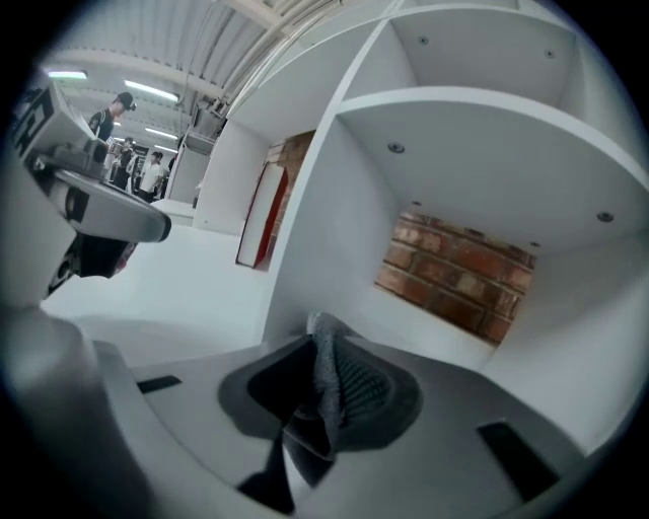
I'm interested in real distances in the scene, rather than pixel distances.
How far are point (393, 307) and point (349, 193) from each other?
229 mm

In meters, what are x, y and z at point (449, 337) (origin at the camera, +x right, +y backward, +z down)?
(0.211, -0.204, 0.134)

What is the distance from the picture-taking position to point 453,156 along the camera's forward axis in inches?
3.19

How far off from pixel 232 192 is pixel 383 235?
2.306 feet

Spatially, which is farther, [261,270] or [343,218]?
[261,270]

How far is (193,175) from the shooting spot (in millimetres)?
1691

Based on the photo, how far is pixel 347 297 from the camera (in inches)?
8.92

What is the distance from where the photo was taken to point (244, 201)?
675mm

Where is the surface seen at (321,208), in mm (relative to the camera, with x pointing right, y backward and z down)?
(-4, -124, -43)

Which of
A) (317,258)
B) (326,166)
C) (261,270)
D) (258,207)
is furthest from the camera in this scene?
(261,270)

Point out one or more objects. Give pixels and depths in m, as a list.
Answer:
- grey cloth [328, 373]: 0.094 m

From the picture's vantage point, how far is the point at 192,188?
5.721 feet

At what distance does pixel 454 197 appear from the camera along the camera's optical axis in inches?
5.45

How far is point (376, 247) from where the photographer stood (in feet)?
0.787

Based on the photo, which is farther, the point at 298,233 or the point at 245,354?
the point at 298,233

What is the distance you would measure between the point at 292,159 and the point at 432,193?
0.673m

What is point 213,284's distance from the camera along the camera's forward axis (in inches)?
9.77

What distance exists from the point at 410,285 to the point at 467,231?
179 mm
